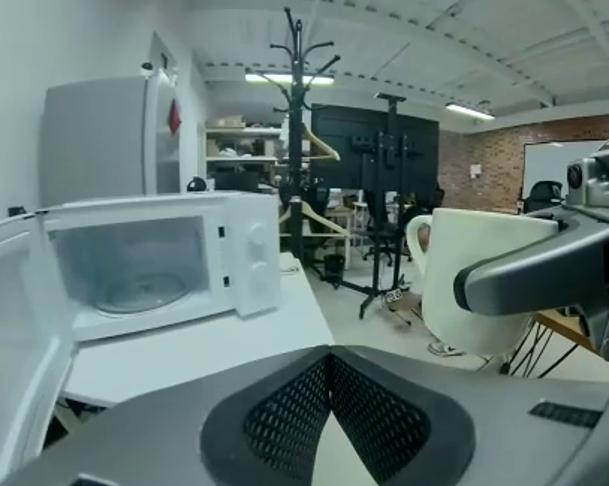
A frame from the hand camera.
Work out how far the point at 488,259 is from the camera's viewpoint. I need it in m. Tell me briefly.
The point at 488,259 is at a depth of 0.094 m.

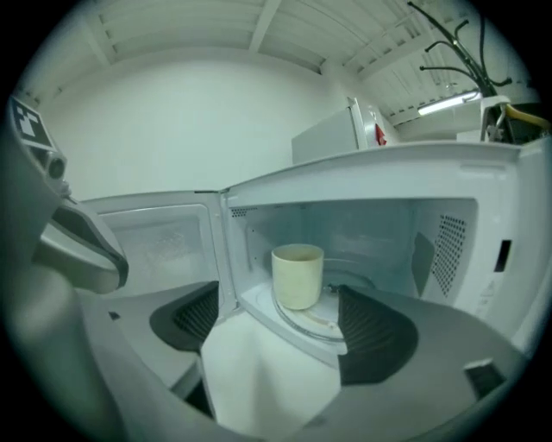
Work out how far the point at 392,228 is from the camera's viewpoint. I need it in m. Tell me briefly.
The point at 392,228 is at a depth of 0.224 m.

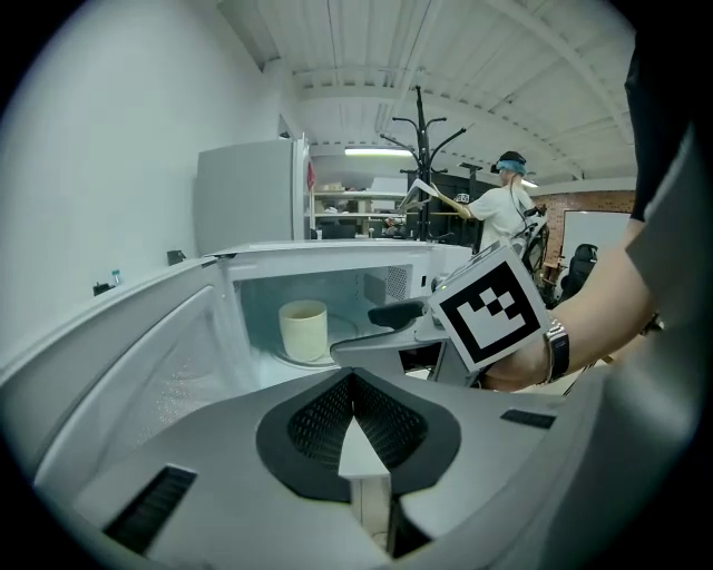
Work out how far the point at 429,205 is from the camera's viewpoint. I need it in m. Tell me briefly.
The point at 429,205 is at a depth of 0.679 m.

